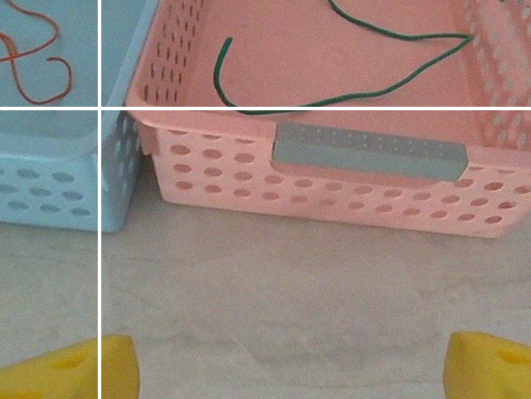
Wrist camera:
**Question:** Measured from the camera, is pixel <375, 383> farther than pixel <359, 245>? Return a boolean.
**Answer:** False

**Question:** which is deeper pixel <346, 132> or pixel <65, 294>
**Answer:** Pixel <65, 294>

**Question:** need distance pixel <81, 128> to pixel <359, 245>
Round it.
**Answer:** 7 inches

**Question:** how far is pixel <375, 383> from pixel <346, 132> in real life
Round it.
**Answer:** 5 inches

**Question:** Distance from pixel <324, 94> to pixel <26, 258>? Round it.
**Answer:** 8 inches

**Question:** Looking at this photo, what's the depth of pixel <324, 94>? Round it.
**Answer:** 13 inches

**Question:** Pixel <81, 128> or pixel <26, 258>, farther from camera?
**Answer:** Pixel <81, 128>

